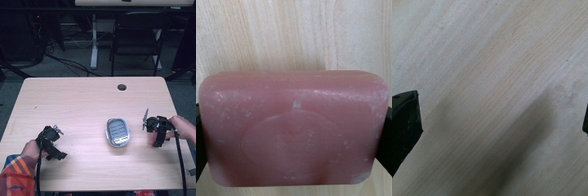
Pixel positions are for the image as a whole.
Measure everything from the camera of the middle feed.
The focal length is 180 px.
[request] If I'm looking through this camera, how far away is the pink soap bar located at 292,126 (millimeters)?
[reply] 71 millimeters
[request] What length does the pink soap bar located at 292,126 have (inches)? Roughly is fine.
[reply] 3 inches
